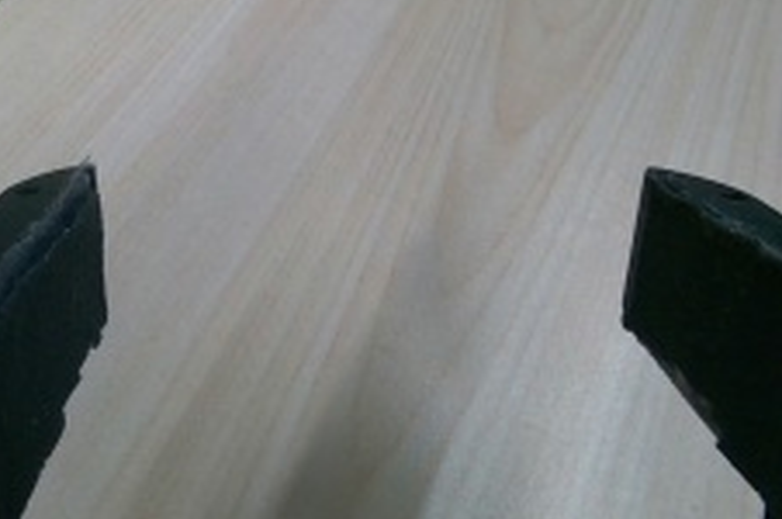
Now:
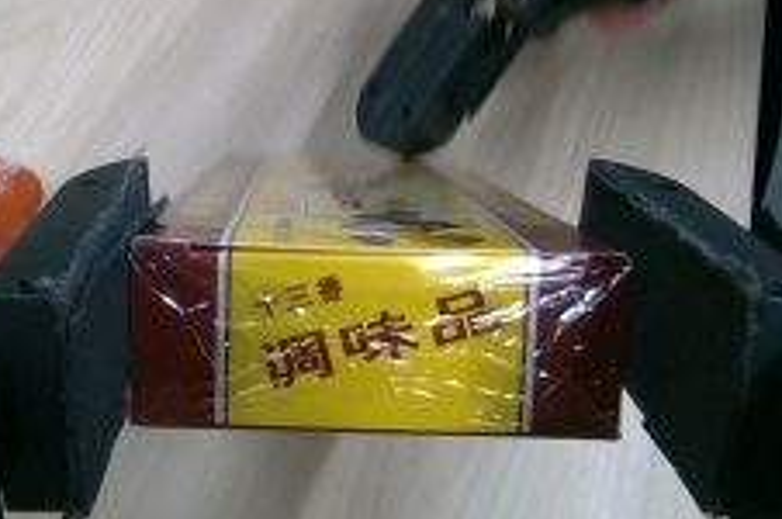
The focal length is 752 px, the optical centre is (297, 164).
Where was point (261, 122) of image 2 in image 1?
out of view
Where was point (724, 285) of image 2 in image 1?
on the gripper
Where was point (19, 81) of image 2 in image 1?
out of view
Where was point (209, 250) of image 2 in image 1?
moved
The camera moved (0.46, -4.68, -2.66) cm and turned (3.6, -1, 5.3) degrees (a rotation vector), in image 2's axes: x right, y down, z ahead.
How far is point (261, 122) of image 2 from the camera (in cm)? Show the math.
Match in image 1: out of view, so can't triangulate
Estimated depth ≈ 23.4 cm
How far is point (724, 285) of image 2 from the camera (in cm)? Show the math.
Match in image 1: it moves with the camera, so can't triangulate
Estimated depth ≈ 6.6 cm
